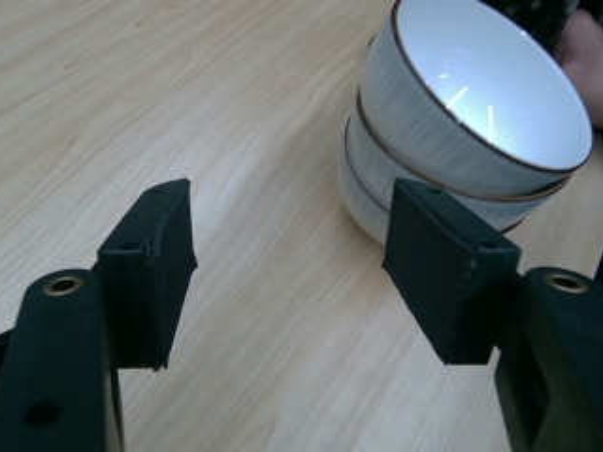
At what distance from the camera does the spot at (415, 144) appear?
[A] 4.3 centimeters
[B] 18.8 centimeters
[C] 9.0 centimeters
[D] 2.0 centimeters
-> [B] 18.8 centimeters
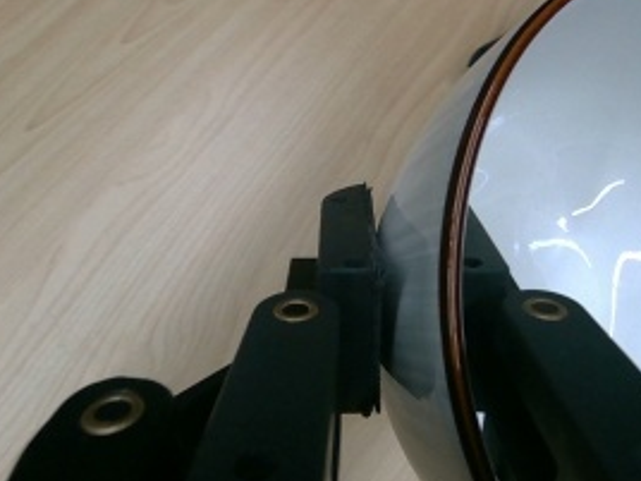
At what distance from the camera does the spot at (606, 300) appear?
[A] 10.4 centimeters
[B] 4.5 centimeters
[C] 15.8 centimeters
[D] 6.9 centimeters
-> [C] 15.8 centimeters
